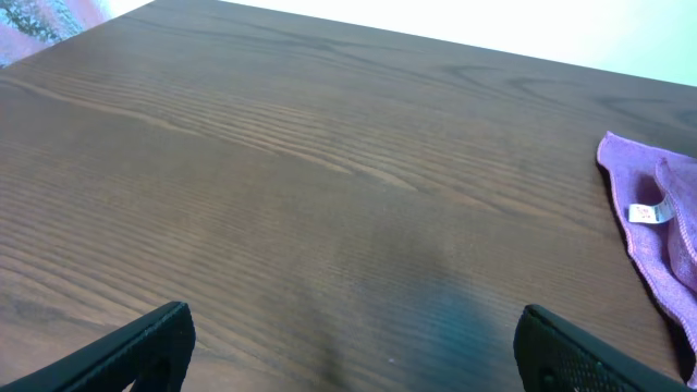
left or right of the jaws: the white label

Right.

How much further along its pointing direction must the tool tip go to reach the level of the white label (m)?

0.189 meters.

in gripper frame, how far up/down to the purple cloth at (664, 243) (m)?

0.088 meters down.

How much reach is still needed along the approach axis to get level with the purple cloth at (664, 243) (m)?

0.170 meters.

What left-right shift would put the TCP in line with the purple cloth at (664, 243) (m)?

0.256 meters to the right.

